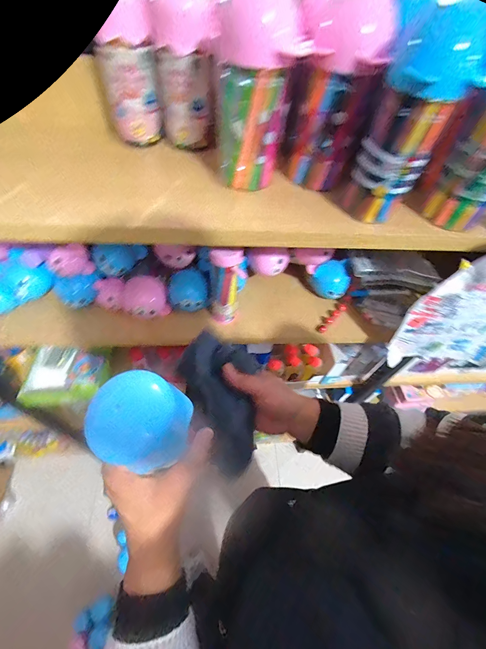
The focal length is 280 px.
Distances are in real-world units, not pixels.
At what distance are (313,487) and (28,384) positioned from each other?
69.5cm

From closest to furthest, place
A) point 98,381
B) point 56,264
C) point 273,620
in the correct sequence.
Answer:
point 273,620 < point 56,264 < point 98,381

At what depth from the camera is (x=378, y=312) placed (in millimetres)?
597

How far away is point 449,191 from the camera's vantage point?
0.36m

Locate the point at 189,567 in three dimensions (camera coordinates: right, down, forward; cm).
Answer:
(-5.4, 24.5, 28.4)

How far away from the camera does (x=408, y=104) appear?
0.28 metres

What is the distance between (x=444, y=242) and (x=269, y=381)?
31.6 centimetres

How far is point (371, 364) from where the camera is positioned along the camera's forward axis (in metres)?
0.74

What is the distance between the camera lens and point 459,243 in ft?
1.29

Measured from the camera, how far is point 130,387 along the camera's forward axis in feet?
0.73

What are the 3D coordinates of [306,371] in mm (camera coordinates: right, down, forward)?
(163, 121, 720)

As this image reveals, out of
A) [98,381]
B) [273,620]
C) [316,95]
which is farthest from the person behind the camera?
[98,381]

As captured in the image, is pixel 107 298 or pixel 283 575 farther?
pixel 107 298

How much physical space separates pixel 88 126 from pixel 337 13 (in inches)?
15.34

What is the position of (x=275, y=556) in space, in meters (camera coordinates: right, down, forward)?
(0.035, 0.249, 0.301)

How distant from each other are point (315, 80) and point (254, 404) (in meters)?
0.39

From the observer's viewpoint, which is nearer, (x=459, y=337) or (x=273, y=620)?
(x=273, y=620)

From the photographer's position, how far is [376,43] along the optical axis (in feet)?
1.00

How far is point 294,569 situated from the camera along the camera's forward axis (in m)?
0.29

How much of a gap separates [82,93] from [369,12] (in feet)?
1.39

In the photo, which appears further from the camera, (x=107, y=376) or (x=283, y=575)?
(x=107, y=376)

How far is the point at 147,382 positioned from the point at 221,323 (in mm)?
340

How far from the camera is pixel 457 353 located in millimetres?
569
